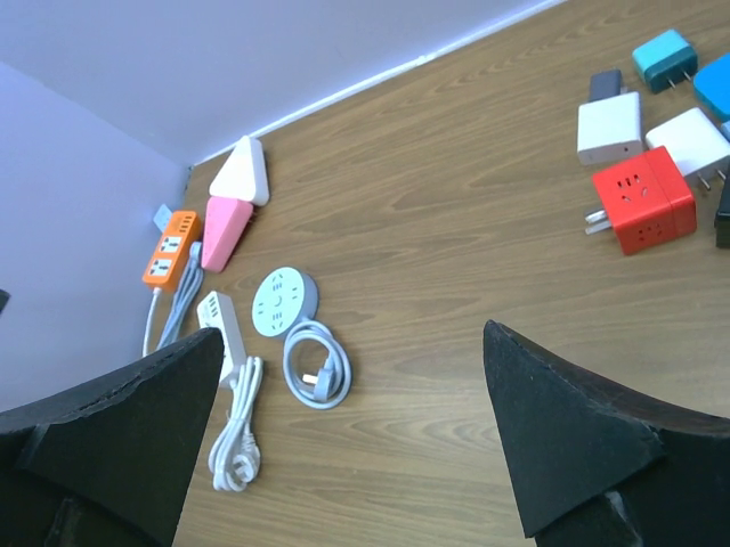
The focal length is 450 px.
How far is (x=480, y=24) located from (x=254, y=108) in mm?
423

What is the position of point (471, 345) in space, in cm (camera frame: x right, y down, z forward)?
(10.7, 7.0, 46.1)

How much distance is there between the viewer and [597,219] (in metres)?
0.418

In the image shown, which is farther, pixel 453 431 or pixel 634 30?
pixel 634 30

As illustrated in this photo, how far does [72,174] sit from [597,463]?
3.245 feet

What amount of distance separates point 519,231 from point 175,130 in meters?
0.745

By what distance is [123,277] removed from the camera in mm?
891

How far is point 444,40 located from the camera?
64.2 cm

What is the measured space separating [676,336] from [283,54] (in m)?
0.644

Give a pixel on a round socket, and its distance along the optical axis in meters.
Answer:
(284, 302), 0.606 meters

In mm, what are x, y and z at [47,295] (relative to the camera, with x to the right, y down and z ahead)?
(-559, 33, 779)

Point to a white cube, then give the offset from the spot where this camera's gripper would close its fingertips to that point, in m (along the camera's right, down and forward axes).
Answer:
(608, 128), offset (0.235, -0.161, 0.277)

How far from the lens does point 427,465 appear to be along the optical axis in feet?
1.455

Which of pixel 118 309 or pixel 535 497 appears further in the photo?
pixel 118 309

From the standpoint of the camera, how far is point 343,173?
67.5 cm

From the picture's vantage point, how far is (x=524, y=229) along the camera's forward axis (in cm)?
47.2

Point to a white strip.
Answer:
(219, 319)

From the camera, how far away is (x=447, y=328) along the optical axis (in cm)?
48.4

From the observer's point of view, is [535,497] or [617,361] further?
[617,361]

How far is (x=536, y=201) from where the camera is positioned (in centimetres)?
47.5
